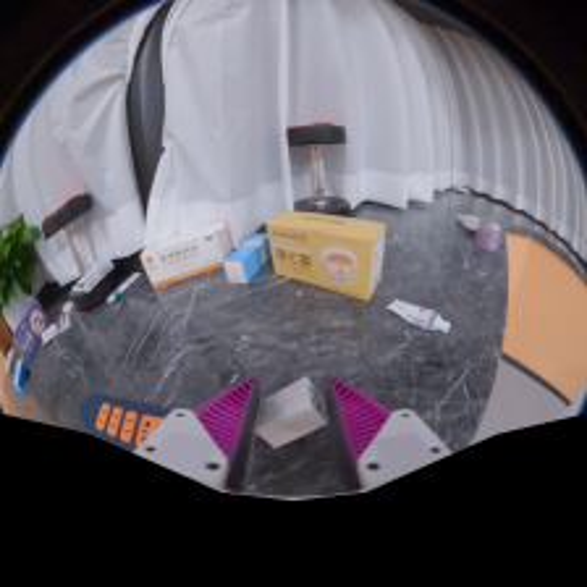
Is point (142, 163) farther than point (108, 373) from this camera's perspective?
Yes

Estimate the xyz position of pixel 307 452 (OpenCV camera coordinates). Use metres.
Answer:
(0.013, 0.143, 0.169)

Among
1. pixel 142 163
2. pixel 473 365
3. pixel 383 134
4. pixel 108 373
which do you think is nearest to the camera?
pixel 473 365

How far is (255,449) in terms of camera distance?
17.4 centimetres

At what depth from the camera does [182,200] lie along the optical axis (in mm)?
412

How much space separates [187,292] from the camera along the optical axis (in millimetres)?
399

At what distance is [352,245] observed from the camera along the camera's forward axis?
11.48 inches

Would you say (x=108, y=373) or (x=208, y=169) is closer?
(x=108, y=373)

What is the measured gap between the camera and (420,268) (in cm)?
38.2

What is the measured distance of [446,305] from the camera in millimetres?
297

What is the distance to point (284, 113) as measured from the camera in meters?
0.386

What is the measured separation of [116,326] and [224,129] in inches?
16.50

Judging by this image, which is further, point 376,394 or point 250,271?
point 250,271

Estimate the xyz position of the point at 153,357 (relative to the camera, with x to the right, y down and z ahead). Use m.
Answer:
(-0.201, 0.093, 0.274)

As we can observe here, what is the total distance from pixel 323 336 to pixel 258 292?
0.144 meters

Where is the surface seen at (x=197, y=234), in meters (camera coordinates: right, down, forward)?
(-0.191, -0.115, 0.418)

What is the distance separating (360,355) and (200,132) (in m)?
0.460

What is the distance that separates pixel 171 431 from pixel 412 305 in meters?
0.326

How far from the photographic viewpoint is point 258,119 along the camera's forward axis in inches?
14.63

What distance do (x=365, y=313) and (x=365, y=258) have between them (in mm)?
76

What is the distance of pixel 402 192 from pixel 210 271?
0.605 m

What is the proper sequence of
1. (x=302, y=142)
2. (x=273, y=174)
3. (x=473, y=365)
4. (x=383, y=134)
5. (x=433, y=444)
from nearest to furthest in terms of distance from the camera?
1. (x=433, y=444)
2. (x=473, y=365)
3. (x=302, y=142)
4. (x=273, y=174)
5. (x=383, y=134)

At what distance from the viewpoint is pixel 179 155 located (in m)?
0.355
